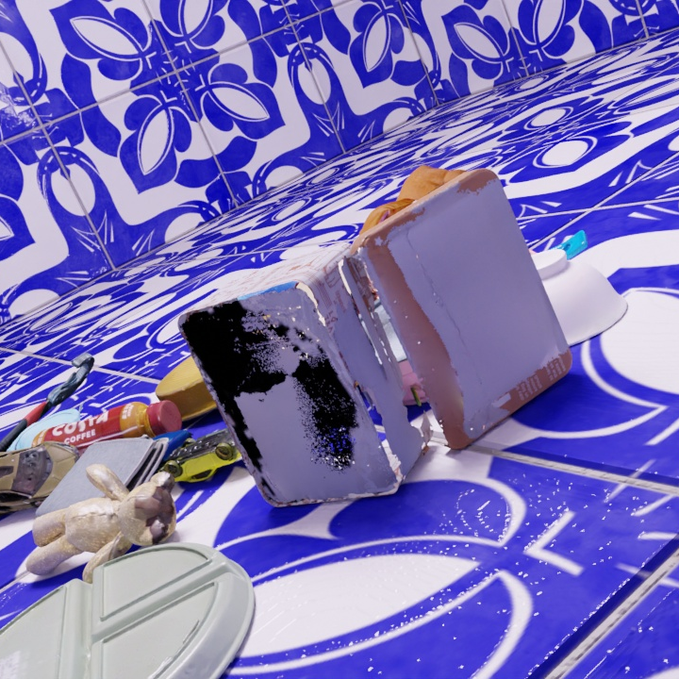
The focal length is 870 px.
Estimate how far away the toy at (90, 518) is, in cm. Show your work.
Edge pixels: (32, 525), (176, 524)
True span ≈ 11.9 cm
Apparent span = √((176 − 32)² + (525 − 524)²) = 144 px
Depth = focal length × true span / apparent span = 870 × 11.9 / 144 = 71.9 cm
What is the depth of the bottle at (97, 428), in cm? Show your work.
Edge pixels: (32, 440), (180, 414)
True span ≈ 16.6 cm
Apparent span = √((180 − 32)² + (440 − 414)²) = 150 px
Depth = focal length × true span / apparent span = 870 × 16.6 / 150 = 96.3 cm
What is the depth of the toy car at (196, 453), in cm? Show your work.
Edge pixels: (162, 471), (228, 430)
True span ≈ 7.1 cm
Apparent span = √((228 − 162)² + (471 − 430)²) = 78 px
Depth = focal length × true span / apparent span = 870 × 7.1 / 78 = 79.2 cm
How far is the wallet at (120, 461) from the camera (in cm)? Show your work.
Edge pixels: (35, 514), (166, 441)
True span ≈ 14.3 cm
Apparent span = √((166 − 35)² + (514 − 441)²) = 150 px
Depth = focal length × true span / apparent span = 870 × 14.3 / 150 = 82.9 cm
